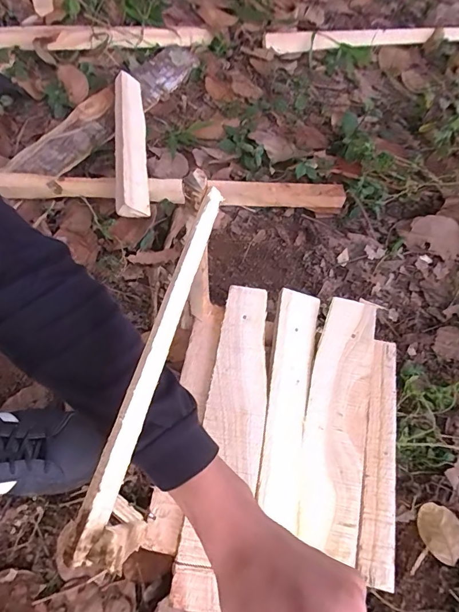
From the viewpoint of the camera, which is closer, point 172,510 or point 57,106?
point 172,510

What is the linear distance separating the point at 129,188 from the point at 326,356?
0.398 m

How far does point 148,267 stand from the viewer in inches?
25.75

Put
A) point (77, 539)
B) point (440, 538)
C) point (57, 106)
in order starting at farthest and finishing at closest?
point (57, 106) → point (440, 538) → point (77, 539)

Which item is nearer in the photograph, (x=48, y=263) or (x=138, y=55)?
(x=48, y=263)

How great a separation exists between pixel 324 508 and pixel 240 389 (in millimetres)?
151

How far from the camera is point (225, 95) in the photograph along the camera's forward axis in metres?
0.857

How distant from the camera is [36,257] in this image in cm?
29.5

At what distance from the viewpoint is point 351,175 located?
74.6cm

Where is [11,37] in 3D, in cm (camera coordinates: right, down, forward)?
(-43.1, -53.2, 81.8)

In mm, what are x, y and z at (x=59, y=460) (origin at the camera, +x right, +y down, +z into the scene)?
(-200, 181, 486)

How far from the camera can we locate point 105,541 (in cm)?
22.4

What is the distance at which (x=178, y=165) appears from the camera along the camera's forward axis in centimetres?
75.6

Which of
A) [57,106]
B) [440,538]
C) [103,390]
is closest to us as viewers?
[103,390]

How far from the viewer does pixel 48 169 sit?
71.9cm

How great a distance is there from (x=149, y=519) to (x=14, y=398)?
26.6 cm

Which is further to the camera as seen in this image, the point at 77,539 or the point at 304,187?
the point at 304,187

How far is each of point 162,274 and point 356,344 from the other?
31.6cm

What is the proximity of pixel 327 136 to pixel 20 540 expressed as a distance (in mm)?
809

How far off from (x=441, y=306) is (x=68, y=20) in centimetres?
93.9

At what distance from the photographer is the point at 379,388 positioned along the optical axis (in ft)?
1.603

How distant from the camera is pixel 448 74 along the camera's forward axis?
0.929m

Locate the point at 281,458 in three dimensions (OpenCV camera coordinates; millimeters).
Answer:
(57, 166, 449)
